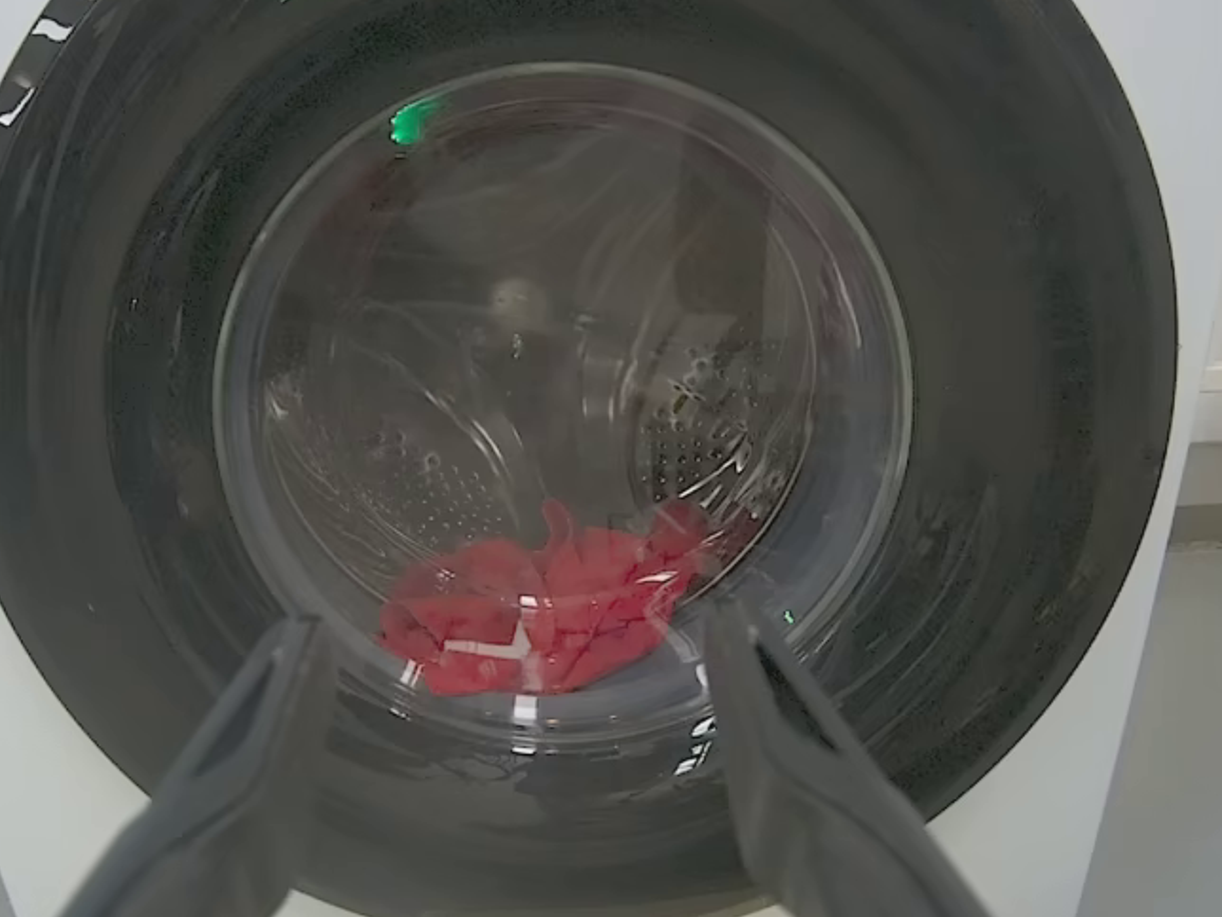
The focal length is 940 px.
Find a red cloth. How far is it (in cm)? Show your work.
Position in the image: (585, 595)
Endpoints: (389, 598), (680, 598)
Size in the image = 680 - 389 = 291 px
Real size ≈ 14.0 cm
Distance from the camera = focal length × real size / size in the image = 940 × 14.0 / 291 = 45.2 cm
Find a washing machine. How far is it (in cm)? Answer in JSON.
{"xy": [509, 209], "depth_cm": 37.1}
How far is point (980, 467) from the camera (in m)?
0.364
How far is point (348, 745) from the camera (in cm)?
40.4
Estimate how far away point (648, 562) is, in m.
0.456
